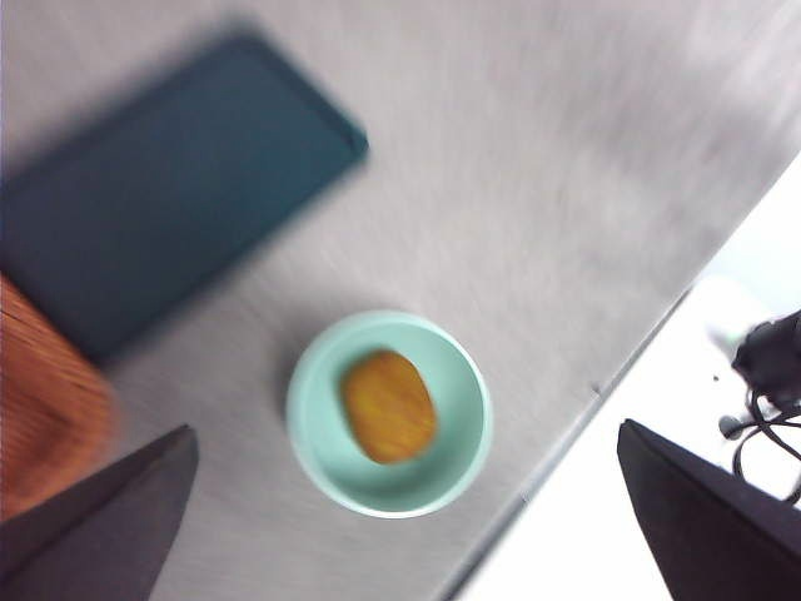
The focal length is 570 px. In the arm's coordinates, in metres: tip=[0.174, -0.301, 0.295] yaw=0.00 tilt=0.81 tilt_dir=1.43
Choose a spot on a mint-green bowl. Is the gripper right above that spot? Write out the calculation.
Mint-green bowl: pixel (416, 487)
Spot straight below the gripper: (356, 527)
Gap right in the image ≈ 0.035 m
Gap up in the image ≈ 0.021 m
Image right, in the arm's axes = (cos(yaw), sin(yaw)) = (cos(0.00), sin(0.00)) = (1.000, 0.000)
Image up, in the arm's axes = (-sin(yaw), cos(yaw)) = (0.000, 1.000)
Move = gap right × image right + gap up × image up = 0.035 × (1.000, 0.000) + 0.021 × (0.000, 1.000) = (0.035, 0.021) m
Goal = tip + move = (0.174, -0.301) + (0.035, 0.021) = (0.209, -0.280) m
Distance to move = √(0.035² + 0.021²) = 0.041 m
Lined up (within 0.02 m)? 0.041 ≥ 0.02, so no
